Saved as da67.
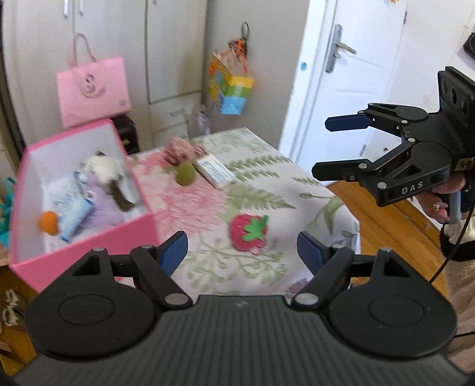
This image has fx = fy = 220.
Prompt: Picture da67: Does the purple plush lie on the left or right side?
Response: Left

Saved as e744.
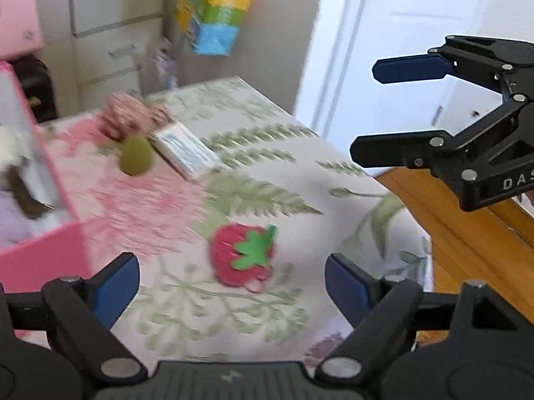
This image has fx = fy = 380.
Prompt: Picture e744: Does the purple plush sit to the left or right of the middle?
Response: Left

